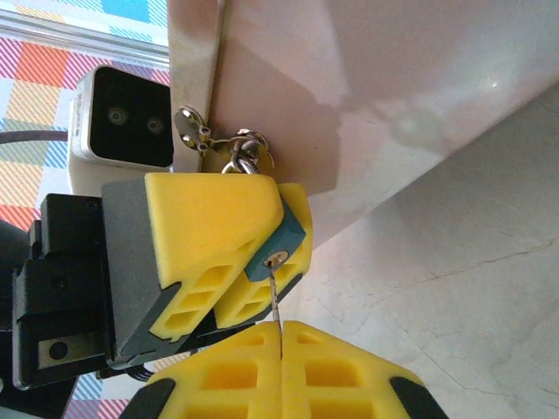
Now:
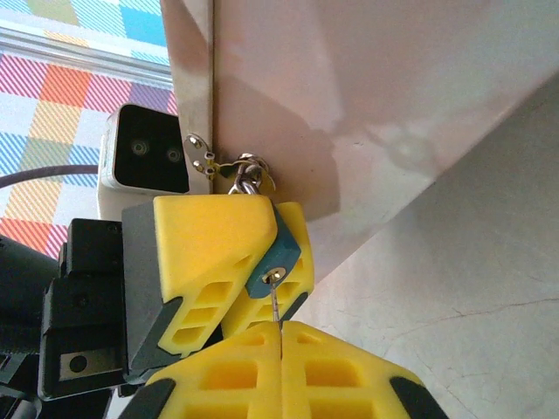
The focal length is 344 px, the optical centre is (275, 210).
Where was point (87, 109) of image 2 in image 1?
[66, 89]
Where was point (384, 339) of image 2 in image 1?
[364, 307]
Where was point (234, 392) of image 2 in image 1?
on the gripper
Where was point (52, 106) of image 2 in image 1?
[29, 87]
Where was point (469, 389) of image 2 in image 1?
[442, 349]
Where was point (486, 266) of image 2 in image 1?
[460, 226]
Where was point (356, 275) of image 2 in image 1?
[338, 246]
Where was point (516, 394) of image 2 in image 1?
[485, 349]
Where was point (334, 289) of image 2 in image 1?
[318, 262]
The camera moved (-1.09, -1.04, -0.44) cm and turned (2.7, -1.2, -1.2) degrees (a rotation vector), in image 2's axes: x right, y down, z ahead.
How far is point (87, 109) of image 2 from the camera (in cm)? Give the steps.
Match in image 1: (66, 89)
Lens distortion: small
Without the rotation = (66, 89) rotated by (-2.7, 1.2, 1.2) degrees = (81, 104)
Shift in x = 81 − 87 = -6 px, too small to triangulate
Depth by eye ≈ 75.2 cm
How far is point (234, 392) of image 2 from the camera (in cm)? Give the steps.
Match in image 1: it moves with the camera, so can't triangulate
Depth by eye ≈ 6.0 cm
